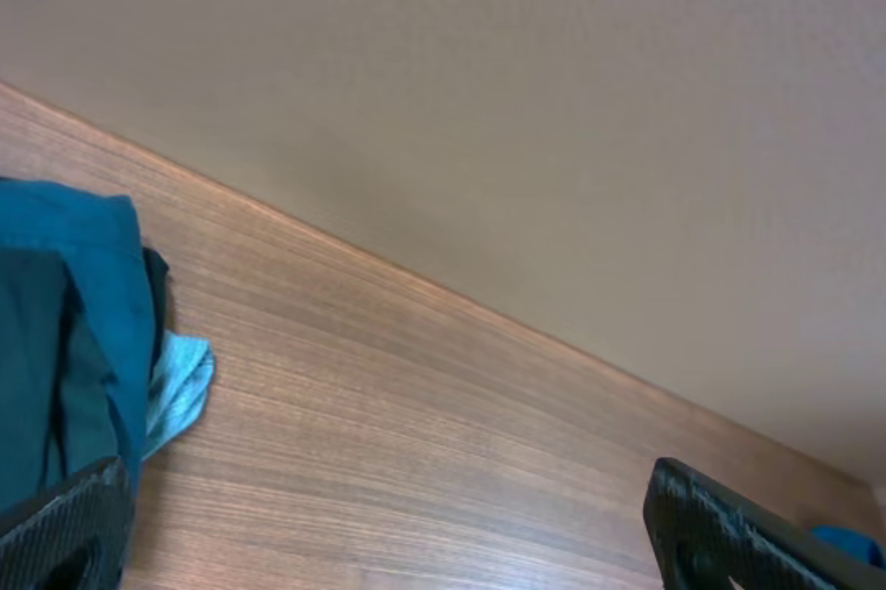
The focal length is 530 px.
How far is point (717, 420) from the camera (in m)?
0.74
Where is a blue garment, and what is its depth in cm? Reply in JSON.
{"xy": [182, 374], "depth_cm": 36.0}
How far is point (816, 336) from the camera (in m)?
0.53
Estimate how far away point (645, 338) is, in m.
0.59
